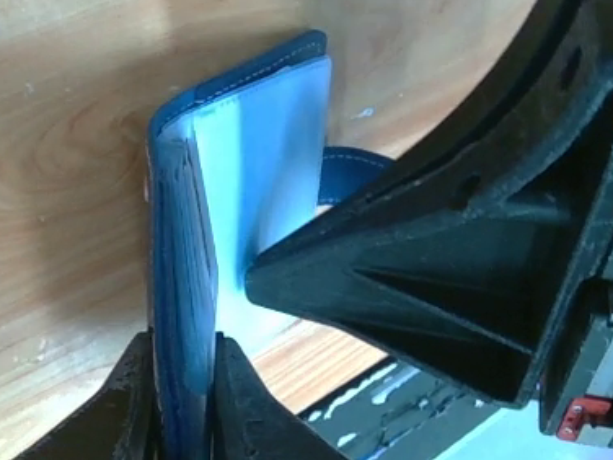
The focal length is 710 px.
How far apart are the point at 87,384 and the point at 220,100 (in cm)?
10.1

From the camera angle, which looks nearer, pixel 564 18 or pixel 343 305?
pixel 564 18

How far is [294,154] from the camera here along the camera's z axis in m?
0.208

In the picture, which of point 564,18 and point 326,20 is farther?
point 326,20

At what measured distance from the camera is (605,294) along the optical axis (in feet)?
0.481

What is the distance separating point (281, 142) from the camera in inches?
7.89

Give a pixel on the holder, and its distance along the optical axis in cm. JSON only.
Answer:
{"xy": [227, 180], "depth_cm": 18.6}

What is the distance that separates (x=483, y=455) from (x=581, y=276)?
0.390 m

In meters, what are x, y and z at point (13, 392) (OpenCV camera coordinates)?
(-0.086, 0.048, 0.196)

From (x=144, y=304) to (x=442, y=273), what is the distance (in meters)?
0.091

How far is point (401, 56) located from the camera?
0.237m

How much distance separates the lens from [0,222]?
167mm

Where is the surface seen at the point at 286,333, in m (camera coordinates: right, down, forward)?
(-0.009, 0.040, 0.273)

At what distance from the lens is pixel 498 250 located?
16.5cm

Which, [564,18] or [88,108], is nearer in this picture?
[564,18]

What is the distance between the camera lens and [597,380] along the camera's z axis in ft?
0.521

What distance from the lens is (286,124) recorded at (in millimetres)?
200

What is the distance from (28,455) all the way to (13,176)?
0.101 m
